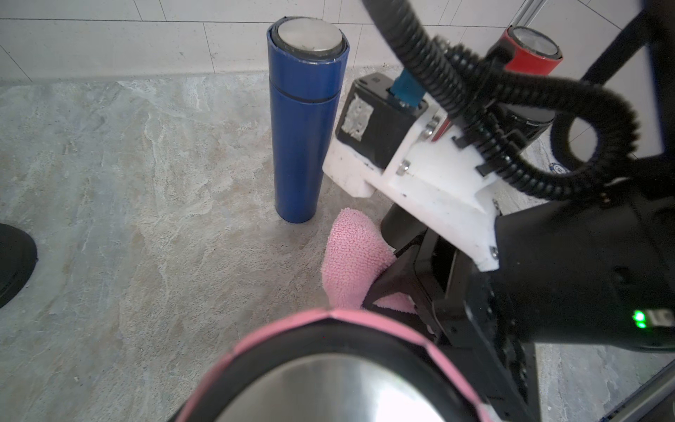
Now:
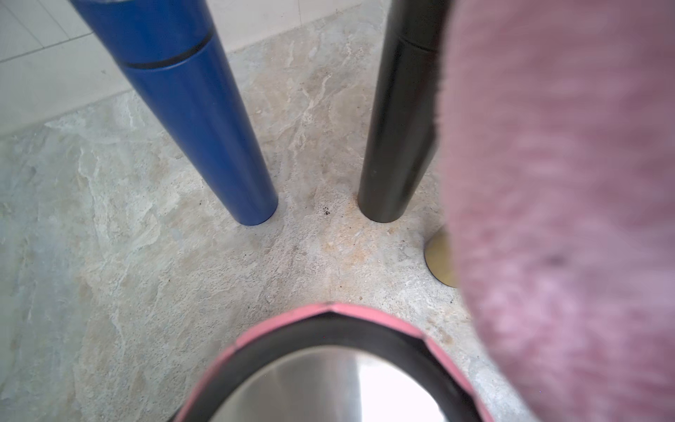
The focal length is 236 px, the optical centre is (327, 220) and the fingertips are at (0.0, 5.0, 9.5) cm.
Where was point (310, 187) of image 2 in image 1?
[344, 204]
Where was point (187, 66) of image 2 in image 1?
[315, 107]
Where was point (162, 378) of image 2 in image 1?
[198, 330]
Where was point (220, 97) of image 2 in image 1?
[323, 129]
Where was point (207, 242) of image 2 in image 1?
[252, 226]
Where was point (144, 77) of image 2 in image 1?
[284, 101]
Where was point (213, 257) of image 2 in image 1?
[255, 240]
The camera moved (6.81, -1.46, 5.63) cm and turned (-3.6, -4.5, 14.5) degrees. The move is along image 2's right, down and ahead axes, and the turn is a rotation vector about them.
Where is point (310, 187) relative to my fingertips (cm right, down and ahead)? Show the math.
Same point in image 1: (344, 204)
Lens distortion: small
With the camera's turn undone = (344, 204) rotated by (3.6, 4.5, -14.5) degrees = (356, 183)
Disparity in x = 356 - 310 = 46 px
Pixels from centre = 356 - 327 = 29 px
Depth = (focal length × move right - pixels from centre × move ahead) / disparity = (236 × 6.81 - 29 × 5.63) / 46 = (1607.16 - 163.27) / 46 = 1443.89 / 46 = 31.4 cm
Right of the camera ≈ -2.3 cm
Down from the camera ≈ -4.2 cm
From the fingertips = (right, down, depth) - fingertips = (-2.3, -4.2, 31.4) - (0.0, 5.0, 9.5) = (-2.3, -9.2, 21.9) cm
Between the fingers? no
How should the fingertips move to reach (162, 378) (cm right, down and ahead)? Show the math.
Same point in image 1: (198, 330)
Lens distortion: small
With the camera's turn undone = (198, 330) rotated by (3.6, 4.5, -14.5) degrees = (252, 334)
Disparity in x = 252 - 162 = 90 px
Pixels from centre = 252 - 327 = -75 px
Depth = (focal length × move right - pixels from centre × move ahead) / disparity = (236 × 6.81 - (-75) × 5.63) / 90 = (1607.16 - (-422.25)) / 90 = 2029.41 / 90 = 22.5 cm
Right of the camera ≈ -15.8 cm
Down from the camera ≈ 14.0 cm
From the fingertips = (right, down, depth) - fingertips = (-15.8, 14.0, 22.5) - (0.0, 5.0, 9.5) = (-15.8, 9.0, 13.0) cm
Between the fingers? no
